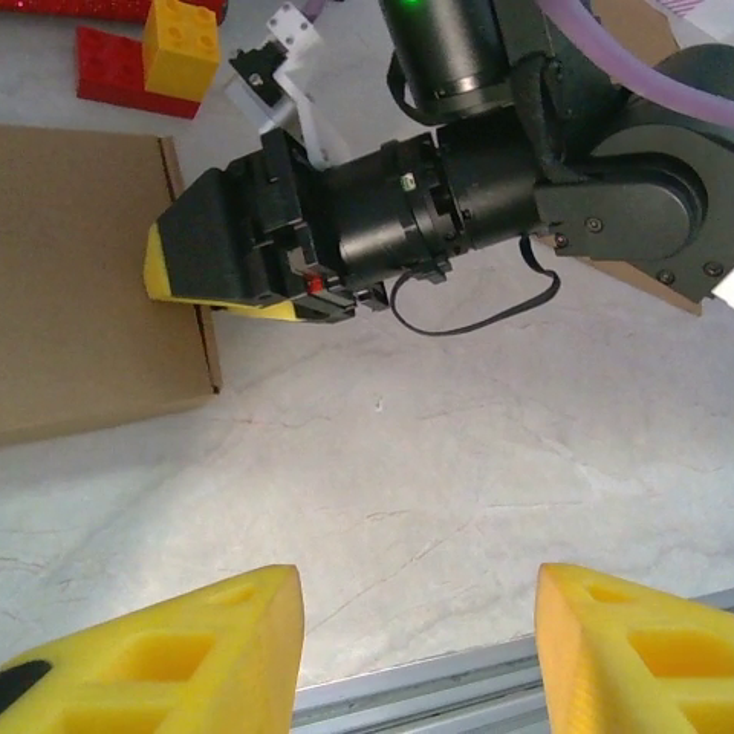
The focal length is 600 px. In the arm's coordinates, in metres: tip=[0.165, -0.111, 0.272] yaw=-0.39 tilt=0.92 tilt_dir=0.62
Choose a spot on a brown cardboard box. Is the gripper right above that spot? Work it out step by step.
Brown cardboard box: pixel (54, 344)
Going straight down, the gripper lands at: (119, 562)
Error right in the image ~ -0.045 m
Error up in the image ~ 0.092 m
Image right, in the arm's axes = (cos(yaw), sin(yaw)) = (cos(-0.39), sin(-0.39)) = (0.925, -0.380)
Image up, in the arm's axes = (-sin(yaw), cos(yaw)) = (0.380, 0.925)
Move = error right * image right + error up * image up = -0.045 * (0.925, -0.380) + 0.092 * (0.380, 0.925) = (-0.007, 0.102) m
Goal = tip + move = (0.165, -0.111) + (-0.007, 0.102) = (0.158, -0.009) m
Length of the move = sqrt((-0.007)**2 + 0.102**2) = 0.102 m
Lined up (within 0.02 m)? 0.102 >= 0.02, so no
